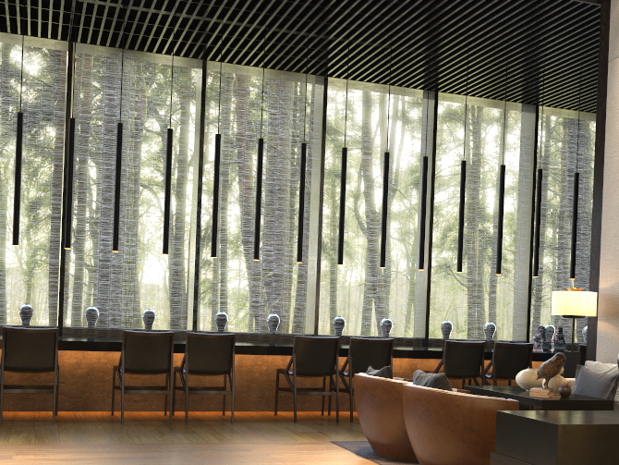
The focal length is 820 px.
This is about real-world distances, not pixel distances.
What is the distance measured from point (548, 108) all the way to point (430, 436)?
739cm

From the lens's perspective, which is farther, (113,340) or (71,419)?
(113,340)

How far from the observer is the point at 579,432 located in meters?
4.07

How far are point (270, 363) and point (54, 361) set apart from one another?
2.30 m

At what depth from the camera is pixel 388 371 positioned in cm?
579

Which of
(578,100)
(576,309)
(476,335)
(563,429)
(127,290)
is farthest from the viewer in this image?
(476,335)

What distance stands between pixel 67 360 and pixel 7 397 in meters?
0.64

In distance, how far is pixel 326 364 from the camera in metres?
7.88

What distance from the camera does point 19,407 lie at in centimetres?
763

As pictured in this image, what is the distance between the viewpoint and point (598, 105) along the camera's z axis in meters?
7.56

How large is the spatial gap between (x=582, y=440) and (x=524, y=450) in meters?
0.34

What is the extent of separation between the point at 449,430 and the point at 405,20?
15.4 feet

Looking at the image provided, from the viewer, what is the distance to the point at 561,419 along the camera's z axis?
4.27 m

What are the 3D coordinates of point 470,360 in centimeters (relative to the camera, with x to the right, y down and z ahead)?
(166, 133, 837)

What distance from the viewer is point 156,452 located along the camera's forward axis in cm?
570

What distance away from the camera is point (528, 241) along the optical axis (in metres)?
11.0

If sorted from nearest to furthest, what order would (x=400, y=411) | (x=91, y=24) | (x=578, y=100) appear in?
1. (x=400, y=411)
2. (x=91, y=24)
3. (x=578, y=100)

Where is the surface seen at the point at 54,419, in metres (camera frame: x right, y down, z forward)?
(-2.21, 1.61, 6.92)

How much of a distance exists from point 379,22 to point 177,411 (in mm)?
4355

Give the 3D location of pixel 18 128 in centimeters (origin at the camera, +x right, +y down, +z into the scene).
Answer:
(-276, -98, 789)

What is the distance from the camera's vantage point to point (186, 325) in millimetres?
9471

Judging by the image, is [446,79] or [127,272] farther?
[127,272]

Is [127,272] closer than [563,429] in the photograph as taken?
No
